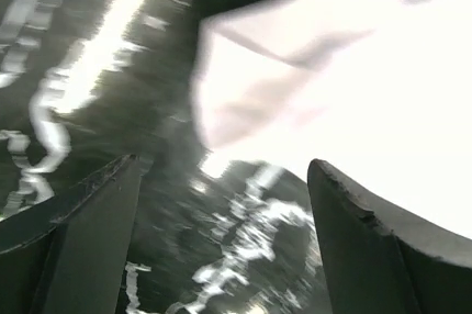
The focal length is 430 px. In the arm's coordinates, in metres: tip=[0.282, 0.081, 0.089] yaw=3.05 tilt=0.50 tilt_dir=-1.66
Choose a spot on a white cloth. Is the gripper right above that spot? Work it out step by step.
White cloth: at (445, 110)
Going straight down, the gripper lands at: (225, 92)
Offset right in the image: about 0.114 m
Offset up in the image: about -0.006 m
Image right, in the arm's axes = (cos(yaw), sin(yaw)) = (cos(3.05), sin(3.05)) = (-0.996, 0.091)
Image up, in the arm's axes = (-sin(yaw), cos(yaw)) = (-0.091, -0.996)
Move = offset right * image right + offset up * image up = 0.114 * (-0.996, 0.091) + (-0.006) * (-0.091, -0.996) = (-0.113, 0.016) m
New position = tip + move = (0.282, 0.081) + (-0.113, 0.016) = (0.169, 0.097) m
Distance to move = sqrt((-0.113)^2 + 0.016^2) = 0.114 m
Lined up (within 0.02 m)? 0.114 >= 0.02, so no
